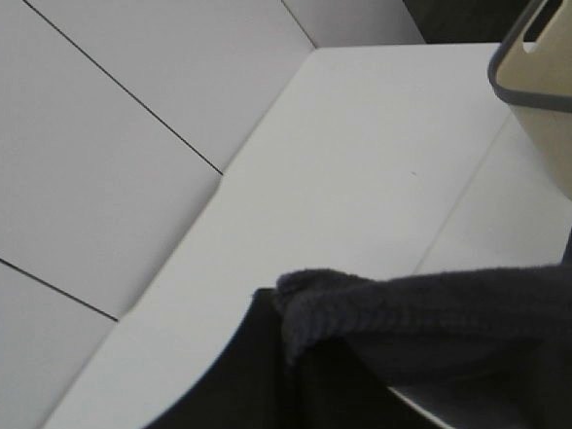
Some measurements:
**Question:** Can you measure point (369, 70) to point (372, 392)? Measure in mm.
**Answer:** 1001 mm

**Question:** I'm trying to tell which is farther from the camera, point (375, 277) or point (49, 378).
**Answer:** point (49, 378)

**Question:** Which of these is closer to the viewer: point (151, 70) or point (372, 392)?
**Answer:** point (372, 392)

**Question:** between point (469, 34) and point (369, 70) which is further from camera
**Answer:** point (469, 34)

**Question:** Depth estimate for point (154, 122), please. Measure in mm.
**Answer:** 998 mm

